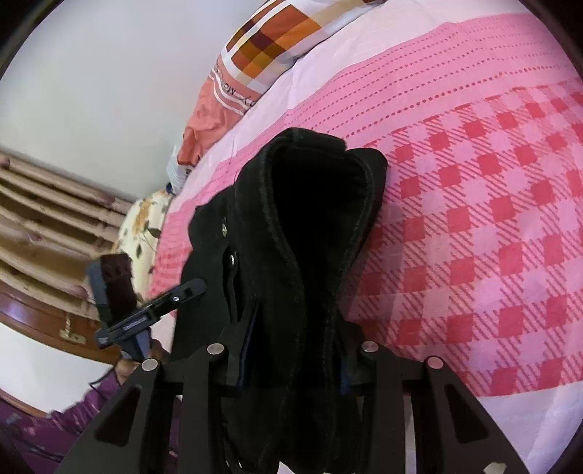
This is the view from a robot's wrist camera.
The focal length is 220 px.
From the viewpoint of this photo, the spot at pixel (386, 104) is 5.1 in away.
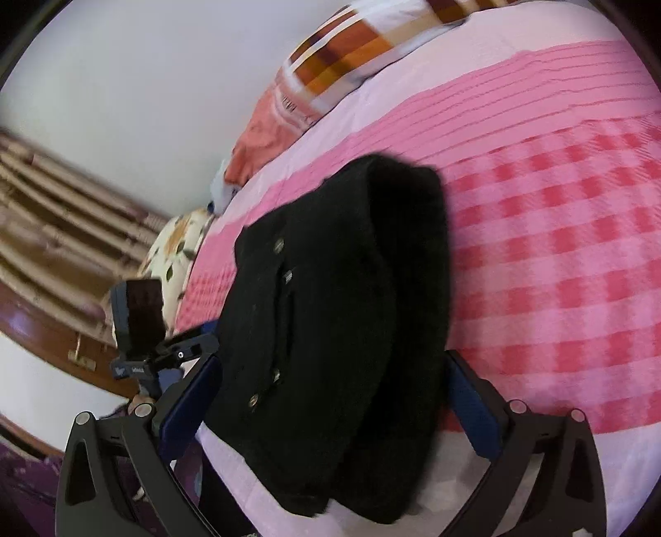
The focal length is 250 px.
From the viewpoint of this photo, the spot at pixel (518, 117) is 4.0 in away.
